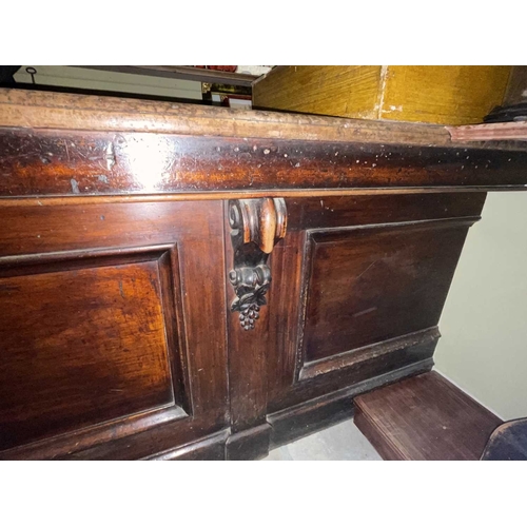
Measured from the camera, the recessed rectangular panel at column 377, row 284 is 94.8 centimetres away.
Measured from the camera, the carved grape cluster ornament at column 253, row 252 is 70.9 centimetres away.
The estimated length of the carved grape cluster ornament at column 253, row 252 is 28.8 centimetres.
